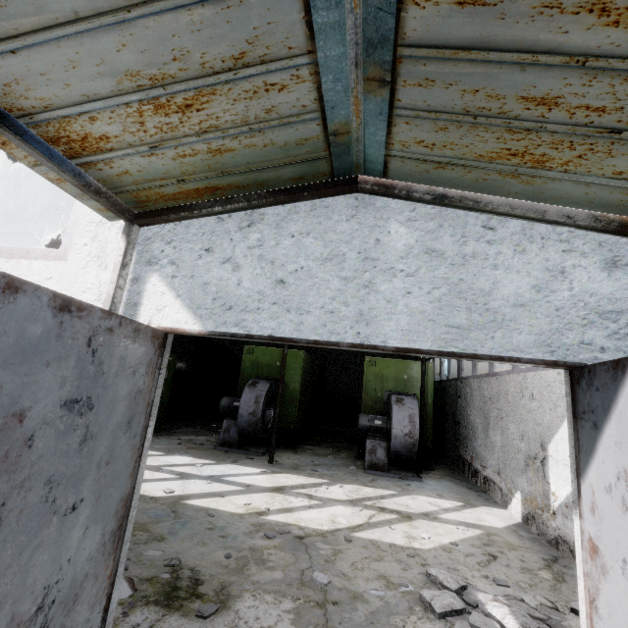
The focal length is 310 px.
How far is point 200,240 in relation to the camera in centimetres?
208

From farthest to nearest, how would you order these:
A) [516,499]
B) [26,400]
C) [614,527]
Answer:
[516,499]
[614,527]
[26,400]

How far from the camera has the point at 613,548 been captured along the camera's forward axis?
1.18m

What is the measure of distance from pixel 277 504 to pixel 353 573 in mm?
1981

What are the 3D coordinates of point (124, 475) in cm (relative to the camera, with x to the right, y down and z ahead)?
(-102, 87, 169)

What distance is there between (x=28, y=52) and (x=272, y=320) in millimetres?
1449

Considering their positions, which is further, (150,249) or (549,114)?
(150,249)

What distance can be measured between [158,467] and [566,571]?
6771mm

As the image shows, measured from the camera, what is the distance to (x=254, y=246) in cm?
201

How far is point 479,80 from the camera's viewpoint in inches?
45.9

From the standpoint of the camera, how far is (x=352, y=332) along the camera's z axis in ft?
5.83

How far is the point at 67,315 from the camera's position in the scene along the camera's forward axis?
118 centimetres

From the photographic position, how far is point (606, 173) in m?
1.38

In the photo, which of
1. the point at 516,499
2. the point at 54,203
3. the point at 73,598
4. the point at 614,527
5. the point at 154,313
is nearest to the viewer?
the point at 614,527

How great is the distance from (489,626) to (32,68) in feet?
15.1

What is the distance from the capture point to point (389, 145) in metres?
1.59

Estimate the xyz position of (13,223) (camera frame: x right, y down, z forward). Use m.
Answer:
(-12.00, -3.62, 12.53)

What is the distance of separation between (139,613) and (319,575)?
65.3 inches

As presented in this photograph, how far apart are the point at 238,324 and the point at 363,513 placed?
15.5ft

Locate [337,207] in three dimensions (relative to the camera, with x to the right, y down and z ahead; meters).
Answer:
(0.15, -0.67, 1.98)

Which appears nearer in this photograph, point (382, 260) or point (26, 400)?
point (26, 400)

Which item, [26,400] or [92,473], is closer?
[26,400]

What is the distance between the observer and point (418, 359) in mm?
9852
